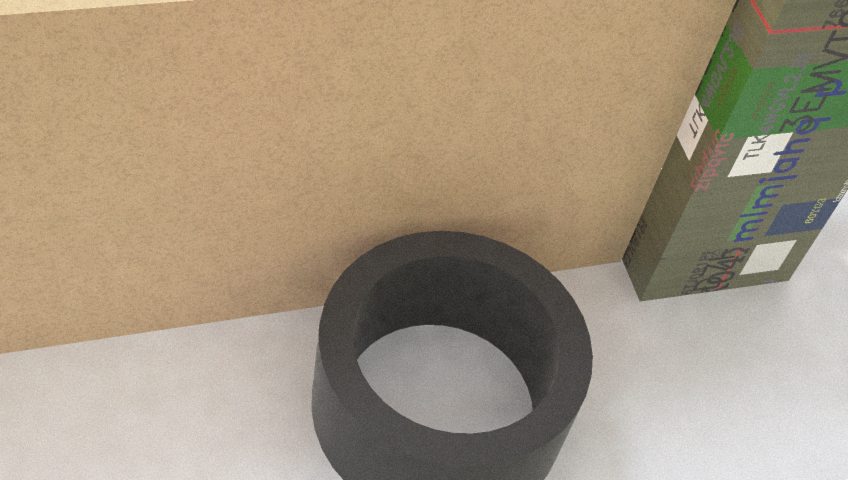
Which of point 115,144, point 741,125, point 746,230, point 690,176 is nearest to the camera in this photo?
point 115,144

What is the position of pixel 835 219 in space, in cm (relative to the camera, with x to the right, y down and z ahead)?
(19.5, -1.0, 55.1)

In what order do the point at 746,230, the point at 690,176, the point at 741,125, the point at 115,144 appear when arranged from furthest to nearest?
the point at 746,230 > the point at 690,176 > the point at 741,125 > the point at 115,144

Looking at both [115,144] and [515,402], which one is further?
[515,402]

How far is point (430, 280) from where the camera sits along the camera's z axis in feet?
1.502

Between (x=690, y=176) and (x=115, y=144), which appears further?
(x=690, y=176)

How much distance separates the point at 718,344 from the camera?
0.497m

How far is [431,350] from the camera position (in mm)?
477

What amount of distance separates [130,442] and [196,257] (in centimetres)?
7.3

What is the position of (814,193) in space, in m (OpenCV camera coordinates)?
(0.157, -0.019, 0.469)

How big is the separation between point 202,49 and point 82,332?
152 millimetres

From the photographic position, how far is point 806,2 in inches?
14.75

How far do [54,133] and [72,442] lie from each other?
12.8cm

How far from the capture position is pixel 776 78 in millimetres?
403

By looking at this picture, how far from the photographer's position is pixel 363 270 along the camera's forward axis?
43.7cm

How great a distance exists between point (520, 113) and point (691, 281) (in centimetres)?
13.3

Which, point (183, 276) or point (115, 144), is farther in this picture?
point (183, 276)

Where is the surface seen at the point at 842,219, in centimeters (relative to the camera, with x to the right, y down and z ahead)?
(19.8, -1.0, 55.1)

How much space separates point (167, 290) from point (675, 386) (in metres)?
0.209

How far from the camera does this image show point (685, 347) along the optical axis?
19.45 inches

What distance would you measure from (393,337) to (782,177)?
6.57 inches

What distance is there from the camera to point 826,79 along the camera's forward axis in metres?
0.410

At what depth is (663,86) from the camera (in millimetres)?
426
